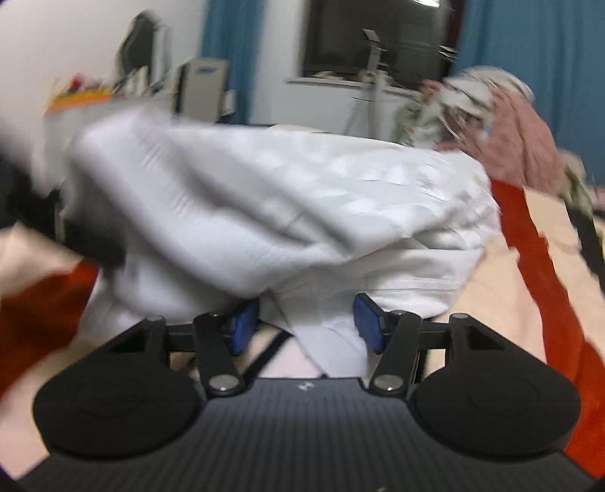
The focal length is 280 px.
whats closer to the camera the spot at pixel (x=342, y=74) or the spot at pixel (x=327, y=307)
spot at pixel (x=327, y=307)
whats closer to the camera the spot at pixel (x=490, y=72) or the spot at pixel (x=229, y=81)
spot at pixel (x=490, y=72)
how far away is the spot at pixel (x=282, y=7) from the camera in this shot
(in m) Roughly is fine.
1.4
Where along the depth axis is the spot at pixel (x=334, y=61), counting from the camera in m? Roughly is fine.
1.6
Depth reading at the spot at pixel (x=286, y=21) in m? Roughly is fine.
1.5
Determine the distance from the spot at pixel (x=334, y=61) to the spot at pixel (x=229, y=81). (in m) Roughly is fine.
0.7
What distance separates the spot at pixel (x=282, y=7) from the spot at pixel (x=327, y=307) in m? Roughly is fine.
2.0
